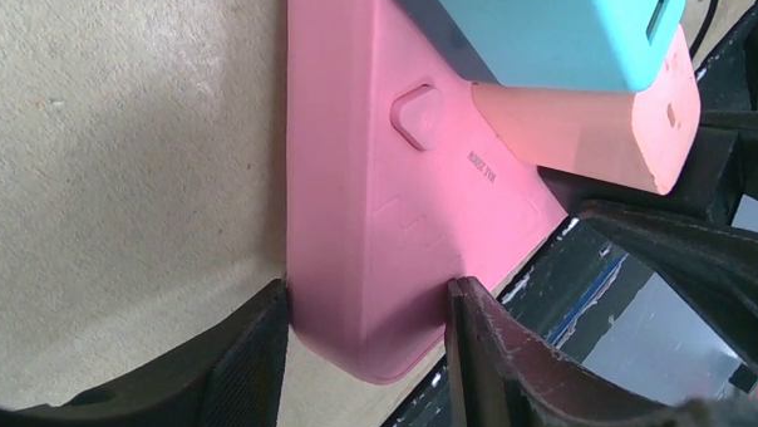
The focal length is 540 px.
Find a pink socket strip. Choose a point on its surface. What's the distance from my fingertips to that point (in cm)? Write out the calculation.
Where the fingertips would meet: at (375, 284), depth ≈ 14.8 cm
Pink socket strip: at (613, 137), depth ≈ 11.7 cm
Ahead = object depth - fingertip depth = 11.7 - 14.8 = -3.1 cm
Right of the fingertips ≈ 5.3 cm
Down from the fingertips ≈ -3.7 cm
Distance = √(ahead² + right² + down²) = √((-3.1)² + 5.3² + (-3.7)²) = 7.2 cm
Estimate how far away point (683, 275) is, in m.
0.156
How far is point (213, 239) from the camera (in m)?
0.148
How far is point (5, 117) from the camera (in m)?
0.107
